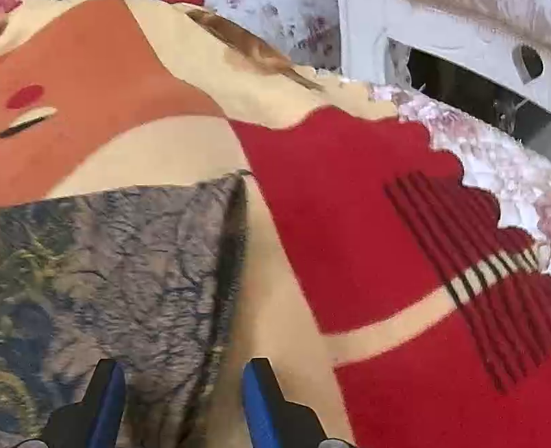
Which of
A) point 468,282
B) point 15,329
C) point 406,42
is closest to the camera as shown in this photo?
point 15,329

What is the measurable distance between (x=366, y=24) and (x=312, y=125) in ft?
0.574

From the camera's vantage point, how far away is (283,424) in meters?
0.086

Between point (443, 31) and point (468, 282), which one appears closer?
point (468, 282)

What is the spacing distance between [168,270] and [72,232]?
0.054m

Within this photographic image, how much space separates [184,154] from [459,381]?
0.500ft

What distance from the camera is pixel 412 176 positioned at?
0.759ft

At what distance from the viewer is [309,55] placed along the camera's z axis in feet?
1.465

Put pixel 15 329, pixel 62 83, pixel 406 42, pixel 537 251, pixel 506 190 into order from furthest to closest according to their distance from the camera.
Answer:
pixel 406 42 > pixel 62 83 > pixel 506 190 > pixel 537 251 > pixel 15 329

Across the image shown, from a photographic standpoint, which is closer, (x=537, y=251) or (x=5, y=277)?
(x=5, y=277)

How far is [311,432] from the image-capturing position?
0.276 feet

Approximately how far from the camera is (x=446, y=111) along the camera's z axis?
30.9cm

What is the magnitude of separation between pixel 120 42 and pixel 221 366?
11.94 inches

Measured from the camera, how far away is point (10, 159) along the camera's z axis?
0.712ft

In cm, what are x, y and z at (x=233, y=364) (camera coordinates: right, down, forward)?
(-1.3, 4.5, 12.9)

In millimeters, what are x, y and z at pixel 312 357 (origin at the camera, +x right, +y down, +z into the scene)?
(14, 44, 137)

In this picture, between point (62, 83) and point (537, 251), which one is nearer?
point (537, 251)

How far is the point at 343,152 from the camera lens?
0.233 metres

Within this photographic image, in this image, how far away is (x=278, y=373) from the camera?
5.07 inches

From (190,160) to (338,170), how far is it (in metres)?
0.079

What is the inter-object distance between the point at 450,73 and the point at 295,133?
237mm

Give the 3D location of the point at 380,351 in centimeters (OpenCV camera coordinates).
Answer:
(4.1, 4.7, 15.2)

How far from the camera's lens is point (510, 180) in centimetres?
25.1
